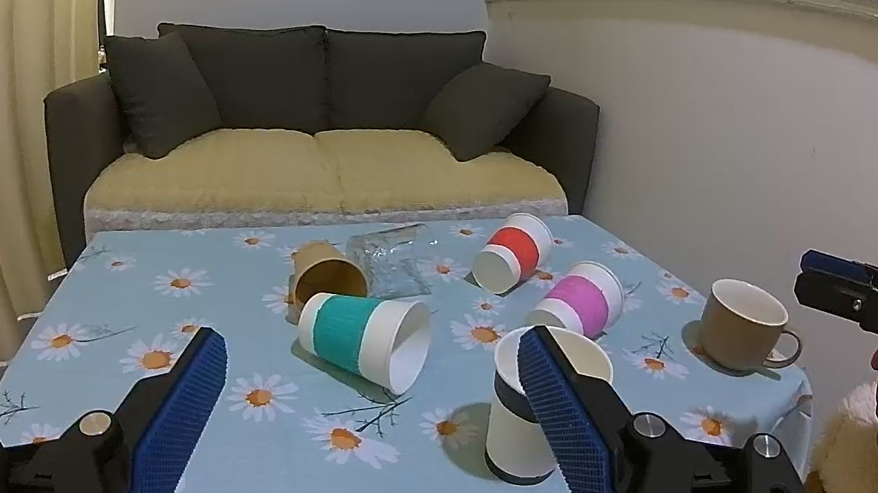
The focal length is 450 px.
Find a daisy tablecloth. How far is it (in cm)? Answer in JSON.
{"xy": [242, 466], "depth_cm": 25.7}
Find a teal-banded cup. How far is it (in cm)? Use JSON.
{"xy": [362, 341], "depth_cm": 32.4}
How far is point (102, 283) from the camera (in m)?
0.444
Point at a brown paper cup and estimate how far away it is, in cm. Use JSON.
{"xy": [326, 276], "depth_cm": 42.0}
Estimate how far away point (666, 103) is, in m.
0.831
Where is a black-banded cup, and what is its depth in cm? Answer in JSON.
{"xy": [520, 422], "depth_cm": 23.1}
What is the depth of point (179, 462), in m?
0.081
